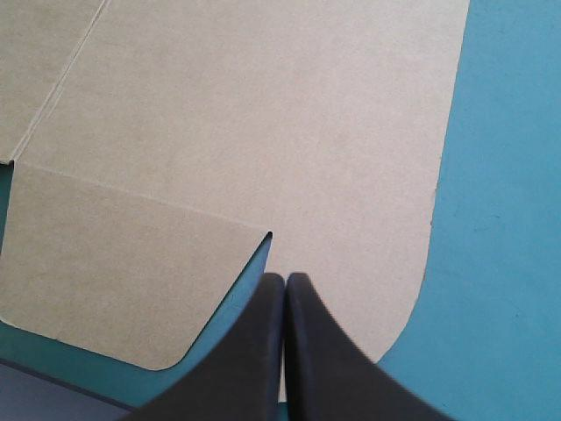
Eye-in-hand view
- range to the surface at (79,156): 0.297 meters.
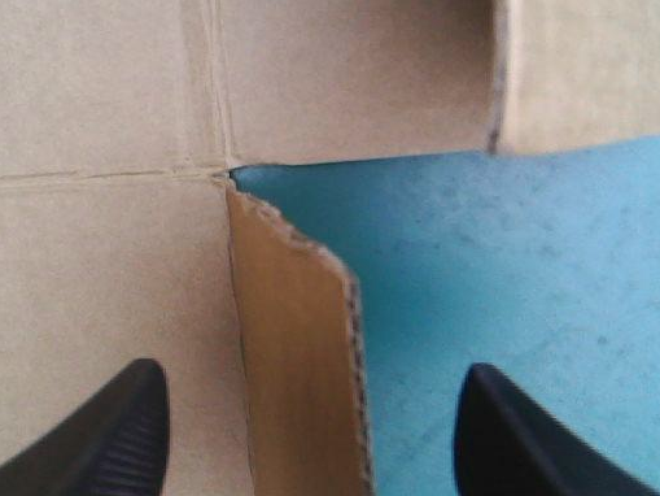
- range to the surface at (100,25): 0.150 meters.
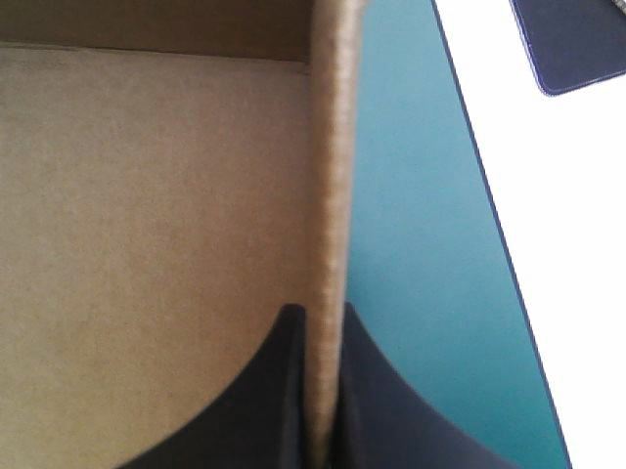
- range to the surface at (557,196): 0.248 meters.
